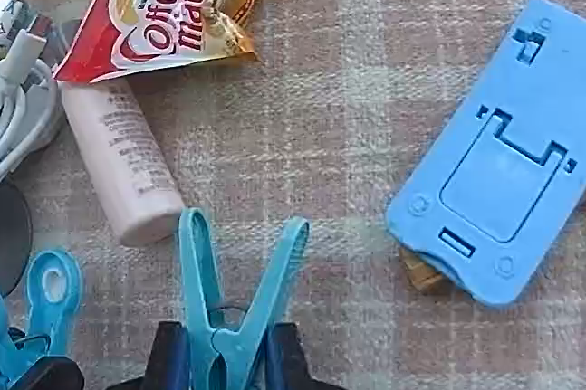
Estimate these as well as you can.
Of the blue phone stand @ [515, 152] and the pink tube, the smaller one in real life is the pink tube.
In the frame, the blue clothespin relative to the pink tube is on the right.
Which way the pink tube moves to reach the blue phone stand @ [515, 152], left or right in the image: right.
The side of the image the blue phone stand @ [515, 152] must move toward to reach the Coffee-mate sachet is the left.
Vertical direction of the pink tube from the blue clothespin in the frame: up
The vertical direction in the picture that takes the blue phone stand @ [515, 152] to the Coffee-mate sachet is up.
